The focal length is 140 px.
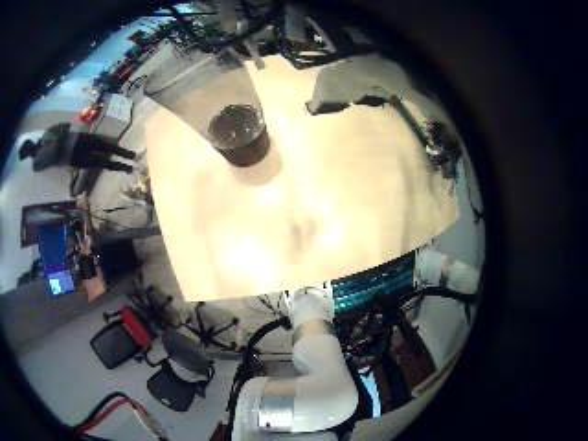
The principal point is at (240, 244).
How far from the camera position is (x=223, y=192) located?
0.337 metres

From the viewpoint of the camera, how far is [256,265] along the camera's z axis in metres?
0.343

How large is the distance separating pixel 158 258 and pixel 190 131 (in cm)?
149.4

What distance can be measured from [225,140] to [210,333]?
66.17 inches

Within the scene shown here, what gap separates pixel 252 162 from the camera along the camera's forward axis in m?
0.286

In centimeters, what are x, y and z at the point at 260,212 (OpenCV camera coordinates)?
(4.8, -7.6, 31.8)

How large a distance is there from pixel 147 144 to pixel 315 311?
2.523ft

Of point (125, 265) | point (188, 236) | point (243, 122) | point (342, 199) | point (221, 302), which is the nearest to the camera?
point (243, 122)

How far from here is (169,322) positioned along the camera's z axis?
1632mm

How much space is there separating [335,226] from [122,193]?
168.3 centimetres

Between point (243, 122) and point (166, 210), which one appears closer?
point (243, 122)

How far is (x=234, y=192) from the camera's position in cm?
32.8

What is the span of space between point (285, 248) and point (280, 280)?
81 mm

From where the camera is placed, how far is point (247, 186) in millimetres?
317

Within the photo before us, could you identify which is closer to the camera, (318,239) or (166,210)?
(318,239)

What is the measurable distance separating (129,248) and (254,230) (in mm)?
2039

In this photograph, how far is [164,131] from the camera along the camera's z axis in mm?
362

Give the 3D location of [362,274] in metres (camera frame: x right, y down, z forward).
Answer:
(0.352, 0.087, 0.304)

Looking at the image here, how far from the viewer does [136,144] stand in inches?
51.74

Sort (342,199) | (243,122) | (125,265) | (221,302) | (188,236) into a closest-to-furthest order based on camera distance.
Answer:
(243,122)
(342,199)
(188,236)
(221,302)
(125,265)

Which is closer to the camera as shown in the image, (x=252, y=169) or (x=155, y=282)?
(x=252, y=169)

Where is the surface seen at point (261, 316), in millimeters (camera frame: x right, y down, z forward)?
(215, 709, 1233)

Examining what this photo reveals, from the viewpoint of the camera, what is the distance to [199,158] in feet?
1.122
